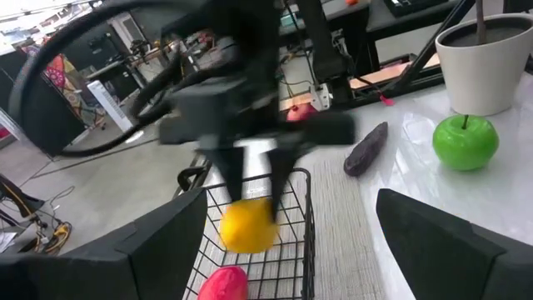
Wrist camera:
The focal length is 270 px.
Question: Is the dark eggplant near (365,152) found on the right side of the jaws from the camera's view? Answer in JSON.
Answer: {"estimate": true}

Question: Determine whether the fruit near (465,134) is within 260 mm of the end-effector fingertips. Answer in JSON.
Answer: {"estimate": false}

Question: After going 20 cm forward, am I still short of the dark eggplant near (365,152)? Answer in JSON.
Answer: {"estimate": true}

